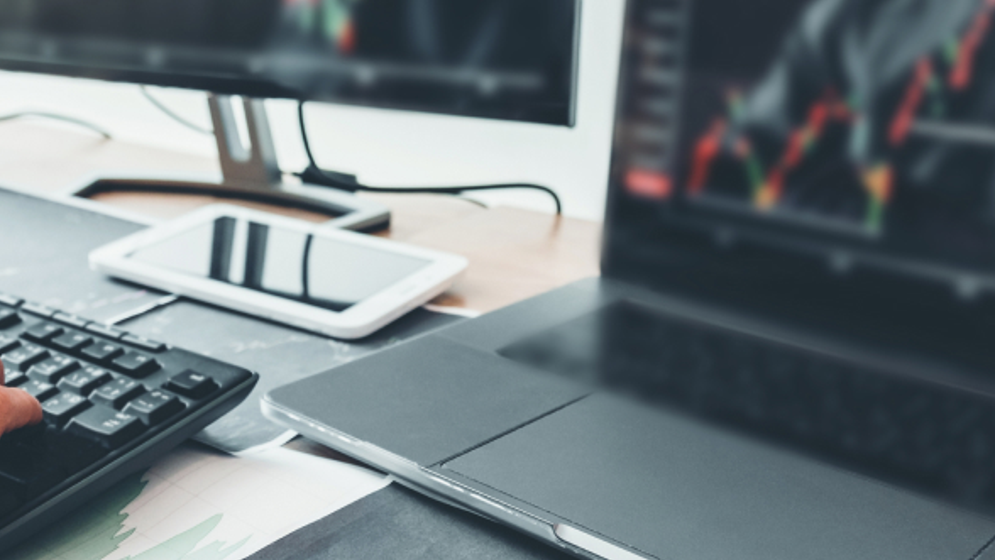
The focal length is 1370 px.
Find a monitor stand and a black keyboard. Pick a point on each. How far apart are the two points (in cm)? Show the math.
Monitor stand: at (252, 171), depth ≈ 103.5 cm
Black keyboard: at (31, 339), depth ≈ 67.3 cm
Offset across the image ≈ 12.0 cm
Depth offset = 103.5 - 67.3 = 36.2 cm
Distance = √(offset across the image² + depth offset²) = √(12.0² + 36.2²) = 38.1 cm
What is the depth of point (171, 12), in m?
0.945
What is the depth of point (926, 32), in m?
0.636
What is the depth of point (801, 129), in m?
0.676
